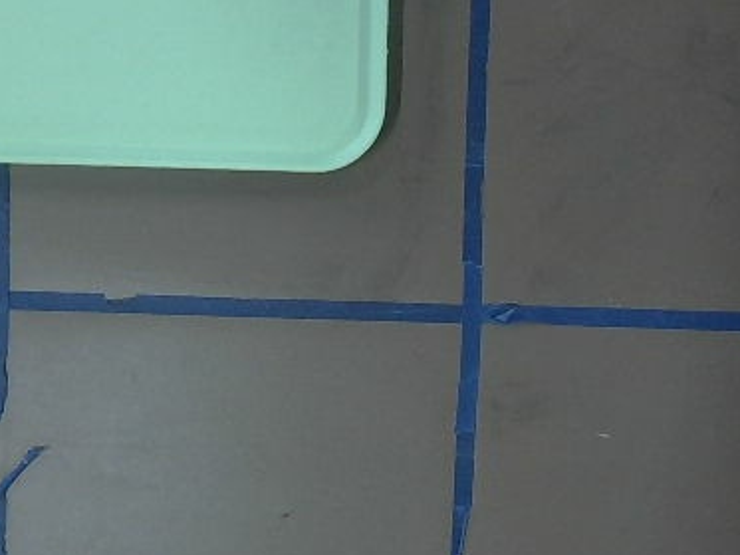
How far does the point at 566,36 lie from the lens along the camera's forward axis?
0.471m

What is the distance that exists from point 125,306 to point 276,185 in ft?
0.331

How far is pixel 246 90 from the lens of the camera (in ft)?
1.560

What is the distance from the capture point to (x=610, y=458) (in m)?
0.481

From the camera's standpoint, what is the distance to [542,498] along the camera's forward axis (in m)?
0.483

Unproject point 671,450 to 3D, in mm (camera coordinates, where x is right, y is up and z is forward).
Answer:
(160, -92, 480)

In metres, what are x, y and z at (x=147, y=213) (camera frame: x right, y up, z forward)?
(-0.114, 0.033, 0.482)

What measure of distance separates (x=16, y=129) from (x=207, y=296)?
12.8 cm

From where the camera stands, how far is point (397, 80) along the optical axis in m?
0.475

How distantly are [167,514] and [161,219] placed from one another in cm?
15.6

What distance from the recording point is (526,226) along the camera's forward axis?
0.476 metres

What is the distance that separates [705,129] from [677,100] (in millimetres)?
21

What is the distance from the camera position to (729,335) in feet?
1.562

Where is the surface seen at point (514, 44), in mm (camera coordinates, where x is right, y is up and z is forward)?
(74, 119, 472)

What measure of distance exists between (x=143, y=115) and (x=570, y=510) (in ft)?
0.994

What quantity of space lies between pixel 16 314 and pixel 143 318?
0.216 feet

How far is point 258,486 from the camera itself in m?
0.488

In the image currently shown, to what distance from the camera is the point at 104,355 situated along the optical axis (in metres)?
0.487
